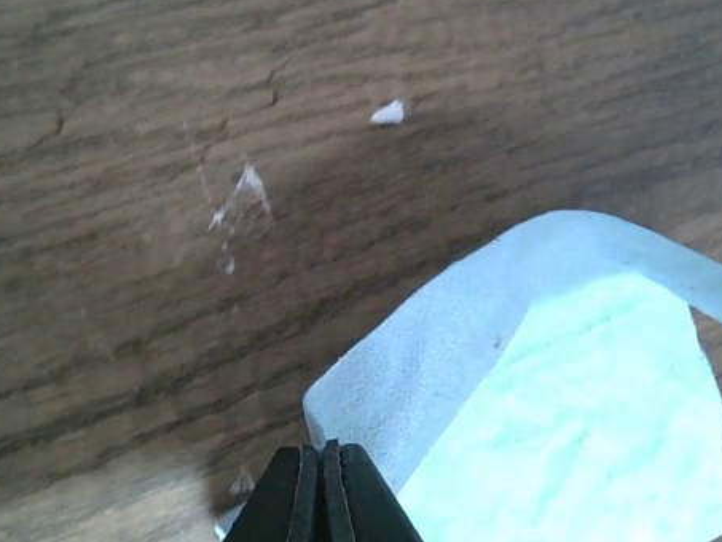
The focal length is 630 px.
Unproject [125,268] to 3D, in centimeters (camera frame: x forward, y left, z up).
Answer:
(12.5, 4.9, 0.0)

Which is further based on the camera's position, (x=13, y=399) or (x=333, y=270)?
(x=333, y=270)

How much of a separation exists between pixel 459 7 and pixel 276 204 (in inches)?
2.64

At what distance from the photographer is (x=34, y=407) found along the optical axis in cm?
12.0

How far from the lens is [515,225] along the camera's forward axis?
6.24 inches

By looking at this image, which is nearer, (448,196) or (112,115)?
(112,115)

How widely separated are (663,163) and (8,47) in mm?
164

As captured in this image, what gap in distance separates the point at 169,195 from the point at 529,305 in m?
0.09

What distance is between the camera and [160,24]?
127mm

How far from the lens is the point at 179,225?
0.13m

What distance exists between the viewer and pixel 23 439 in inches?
4.69

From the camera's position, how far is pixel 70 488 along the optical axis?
0.12m

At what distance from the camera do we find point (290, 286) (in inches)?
5.44

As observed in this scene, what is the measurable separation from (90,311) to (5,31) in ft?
0.19

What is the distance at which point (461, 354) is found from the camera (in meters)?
0.15

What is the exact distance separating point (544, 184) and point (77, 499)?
130mm

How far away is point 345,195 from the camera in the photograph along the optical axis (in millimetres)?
142

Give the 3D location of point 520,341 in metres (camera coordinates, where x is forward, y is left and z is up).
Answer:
(0.156, -0.039, -0.017)

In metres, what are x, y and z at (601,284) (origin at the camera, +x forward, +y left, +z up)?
(0.163, -0.061, -0.003)

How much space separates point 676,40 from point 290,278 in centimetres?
12.8

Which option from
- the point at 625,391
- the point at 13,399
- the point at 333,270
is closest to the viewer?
the point at 13,399

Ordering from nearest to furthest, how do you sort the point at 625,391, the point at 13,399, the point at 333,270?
1. the point at 13,399
2. the point at 333,270
3. the point at 625,391

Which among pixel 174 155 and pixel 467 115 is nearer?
pixel 174 155
